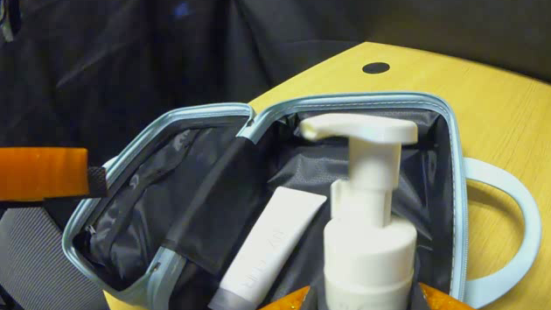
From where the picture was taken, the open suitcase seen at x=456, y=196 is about 17.6 centimetres away.
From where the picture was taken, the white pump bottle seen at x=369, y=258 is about 9.5 centimetres away.
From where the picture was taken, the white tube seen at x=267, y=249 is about 23.1 centimetres away.
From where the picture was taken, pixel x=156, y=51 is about 65.4 centimetres away.
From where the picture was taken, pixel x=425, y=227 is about 21.2 centimetres away.
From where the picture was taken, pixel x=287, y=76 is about 81.9 centimetres away.
